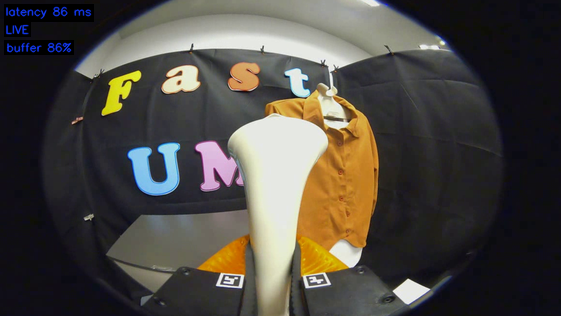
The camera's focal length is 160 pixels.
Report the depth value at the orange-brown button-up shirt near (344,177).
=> Roughly 18.9 inches
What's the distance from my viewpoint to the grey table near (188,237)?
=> Roughly 12.9 inches
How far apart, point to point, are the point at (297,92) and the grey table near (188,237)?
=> Roughly 45.7 inches
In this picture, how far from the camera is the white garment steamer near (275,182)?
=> Roughly 4.3 inches
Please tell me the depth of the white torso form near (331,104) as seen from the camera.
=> Roughly 19.6 inches
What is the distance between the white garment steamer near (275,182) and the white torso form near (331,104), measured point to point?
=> Roughly 19.1 inches
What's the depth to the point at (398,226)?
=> Roughly 27.8 inches
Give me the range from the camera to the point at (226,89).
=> Roughly 33.2 inches
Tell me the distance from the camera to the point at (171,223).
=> Roughly 15.4 inches
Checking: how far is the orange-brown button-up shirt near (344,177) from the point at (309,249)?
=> Roughly 16.6 inches
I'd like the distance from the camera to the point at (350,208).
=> Roughly 19.1 inches
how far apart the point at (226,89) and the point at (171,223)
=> Roughly 33.6 inches
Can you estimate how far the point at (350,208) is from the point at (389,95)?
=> Roughly 36.7 inches
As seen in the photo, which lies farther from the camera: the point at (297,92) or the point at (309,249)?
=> The point at (297,92)
